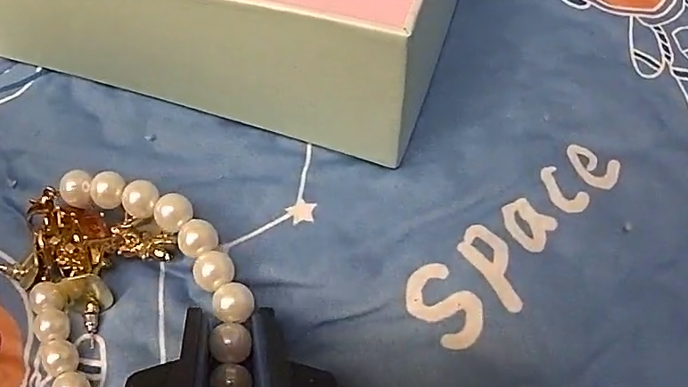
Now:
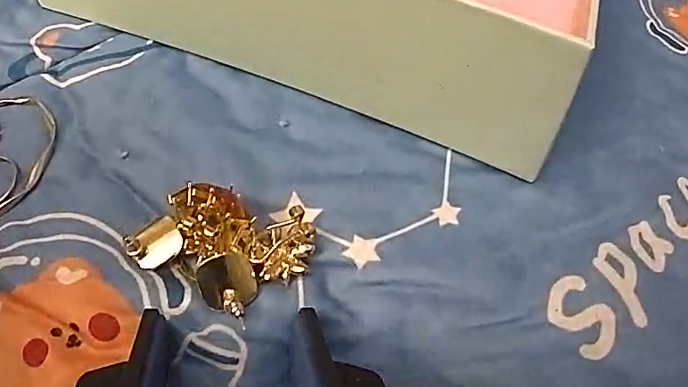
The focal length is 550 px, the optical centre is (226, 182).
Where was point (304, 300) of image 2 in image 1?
[163, 307]
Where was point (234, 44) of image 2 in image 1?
[102, 67]
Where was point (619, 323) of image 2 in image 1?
[487, 309]
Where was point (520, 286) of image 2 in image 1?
[375, 279]
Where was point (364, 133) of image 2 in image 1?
[225, 138]
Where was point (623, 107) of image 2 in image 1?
[506, 77]
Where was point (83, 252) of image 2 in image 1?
out of view
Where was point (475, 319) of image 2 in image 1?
[326, 315]
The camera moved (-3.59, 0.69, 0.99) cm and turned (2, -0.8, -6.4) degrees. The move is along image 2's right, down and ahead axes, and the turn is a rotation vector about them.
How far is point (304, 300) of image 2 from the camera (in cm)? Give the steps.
Same point in image 1: (163, 307)
Lens distortion: small
Without the rotation = (163, 307) rotated by (-2, 0.8, 6.4) degrees = (156, 320)
Disparity in x = 156 - 304 = -148 px
Pixels from centre = 156 - 226 = -70 px
Depth = (focal length * move right - pixels from centre * move ahead) / disparity = (550 * (-3.59) - (-70) * 0.99) / (-148) = (-1974.5 - (-69.3)) / (-148) = -1905.2 / (-148) = 12.9 cm
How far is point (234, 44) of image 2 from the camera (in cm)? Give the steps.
Same point in image 1: (102, 67)
Lens distortion: small
Without the rotation = (102, 67) rotated by (-2, 0.8, 6.4) degrees = (123, 75)
Disparity in x = 123 - 234 = -111 px
Pixels from centre = 123 - 226 = -103 px
Depth = (focal length * move right - pixels from centre * move ahead) / disparity = (550 * (-3.59) - (-103) * 0.99) / (-111) = (-1974.5 - (-101.97)) / (-111) = -1872.53 / (-111) = 16.9 cm
